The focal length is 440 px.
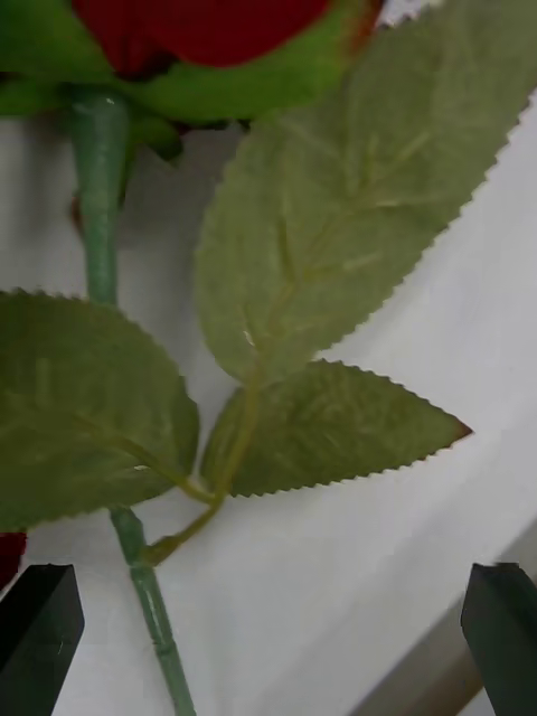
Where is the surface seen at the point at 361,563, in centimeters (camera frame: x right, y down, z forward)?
(3.5, 7.1, 15.3)

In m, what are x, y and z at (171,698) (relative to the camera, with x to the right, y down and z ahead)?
(-0.031, 0.117, 0.150)

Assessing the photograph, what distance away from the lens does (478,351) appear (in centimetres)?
13.8

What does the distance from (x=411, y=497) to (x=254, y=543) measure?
0.055m

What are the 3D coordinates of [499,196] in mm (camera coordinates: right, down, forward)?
(68, -47, 125)

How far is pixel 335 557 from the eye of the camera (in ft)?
0.489

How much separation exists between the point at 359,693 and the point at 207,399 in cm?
14.2

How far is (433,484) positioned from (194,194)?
0.120m

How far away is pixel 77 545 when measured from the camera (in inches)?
4.94

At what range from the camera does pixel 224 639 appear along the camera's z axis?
14.8 cm

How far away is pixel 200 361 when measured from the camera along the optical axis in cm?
11.8

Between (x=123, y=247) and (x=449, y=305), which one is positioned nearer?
(x=123, y=247)

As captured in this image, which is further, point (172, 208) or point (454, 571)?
point (454, 571)

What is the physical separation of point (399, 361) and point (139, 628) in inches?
4.63

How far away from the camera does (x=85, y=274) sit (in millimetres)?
99

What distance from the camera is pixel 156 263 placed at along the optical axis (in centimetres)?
10.8

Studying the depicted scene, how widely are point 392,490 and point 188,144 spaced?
4.74 inches

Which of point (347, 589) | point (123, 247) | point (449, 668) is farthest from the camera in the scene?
point (449, 668)

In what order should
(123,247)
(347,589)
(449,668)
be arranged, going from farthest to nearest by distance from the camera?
(449,668) > (347,589) > (123,247)

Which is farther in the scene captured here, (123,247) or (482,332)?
(482,332)

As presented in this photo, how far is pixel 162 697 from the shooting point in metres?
0.150

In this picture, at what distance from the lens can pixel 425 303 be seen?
0.129m

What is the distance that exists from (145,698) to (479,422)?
14.7 centimetres
